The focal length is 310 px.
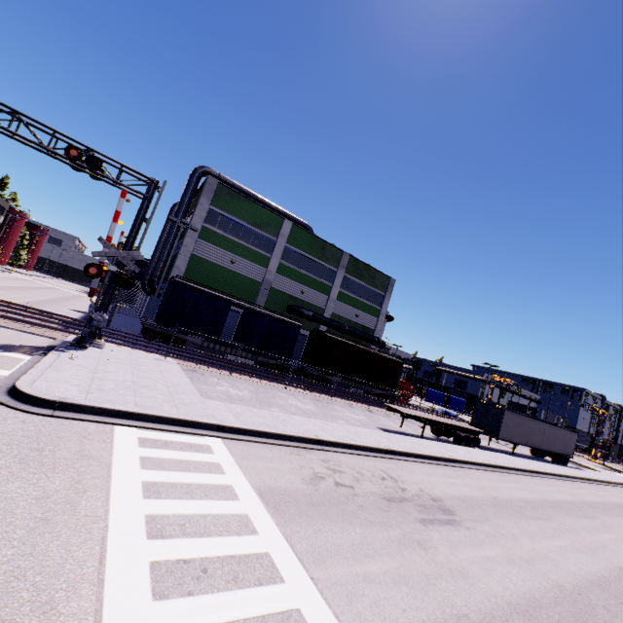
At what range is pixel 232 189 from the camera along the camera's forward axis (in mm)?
28812

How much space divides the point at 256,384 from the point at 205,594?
1690 cm

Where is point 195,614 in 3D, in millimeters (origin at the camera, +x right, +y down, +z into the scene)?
(-1383, 3605, 3703)

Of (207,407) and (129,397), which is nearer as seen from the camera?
(129,397)

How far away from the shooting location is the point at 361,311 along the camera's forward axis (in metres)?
37.8

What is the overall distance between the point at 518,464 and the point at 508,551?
16.7 m

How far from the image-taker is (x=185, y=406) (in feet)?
34.8

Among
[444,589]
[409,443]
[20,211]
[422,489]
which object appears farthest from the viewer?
[20,211]

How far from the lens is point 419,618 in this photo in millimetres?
4789

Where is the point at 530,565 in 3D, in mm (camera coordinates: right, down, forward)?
(5437, 6309, 7750)

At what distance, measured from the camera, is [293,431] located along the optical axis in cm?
1176

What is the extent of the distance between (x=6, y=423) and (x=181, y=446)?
11.7 feet

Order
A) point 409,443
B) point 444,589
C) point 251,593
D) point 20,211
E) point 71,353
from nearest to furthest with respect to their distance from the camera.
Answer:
point 251,593 → point 444,589 → point 71,353 → point 409,443 → point 20,211

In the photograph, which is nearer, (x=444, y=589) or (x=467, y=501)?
(x=444, y=589)

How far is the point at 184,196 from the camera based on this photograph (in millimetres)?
27641

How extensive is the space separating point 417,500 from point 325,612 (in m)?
6.29

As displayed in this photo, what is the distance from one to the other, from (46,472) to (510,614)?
28.1 ft

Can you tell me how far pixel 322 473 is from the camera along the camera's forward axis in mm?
9320

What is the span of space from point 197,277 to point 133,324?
9.84 metres

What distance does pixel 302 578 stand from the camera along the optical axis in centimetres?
483

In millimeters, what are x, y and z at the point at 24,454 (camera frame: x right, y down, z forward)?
(-5231, 2602, 5684)

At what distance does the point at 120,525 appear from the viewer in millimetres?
4723
